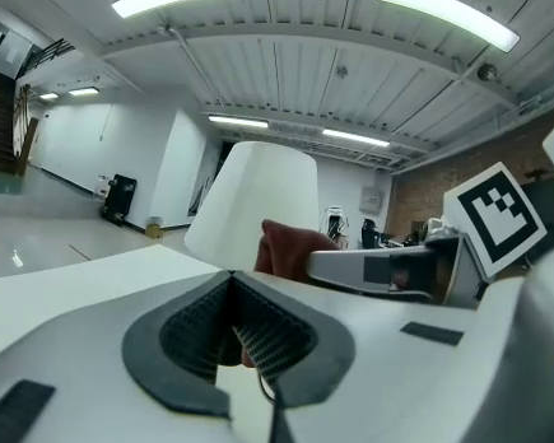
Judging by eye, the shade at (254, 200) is 0.24 metres from the camera.
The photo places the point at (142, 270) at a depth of 0.49 metres.
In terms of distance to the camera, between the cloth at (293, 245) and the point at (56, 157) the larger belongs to the point at (56, 157).
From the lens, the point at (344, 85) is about 2.25 metres away.
